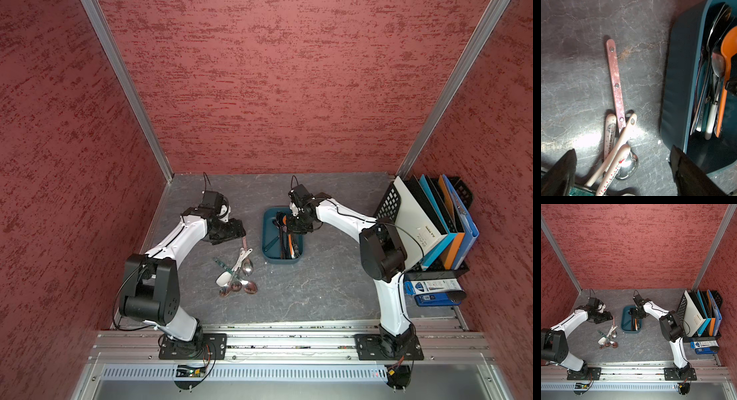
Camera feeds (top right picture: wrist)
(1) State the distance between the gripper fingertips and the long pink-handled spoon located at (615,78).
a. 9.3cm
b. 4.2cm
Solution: a. 9.3cm
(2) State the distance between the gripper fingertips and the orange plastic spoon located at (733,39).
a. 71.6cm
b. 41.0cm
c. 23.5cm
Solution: c. 23.5cm
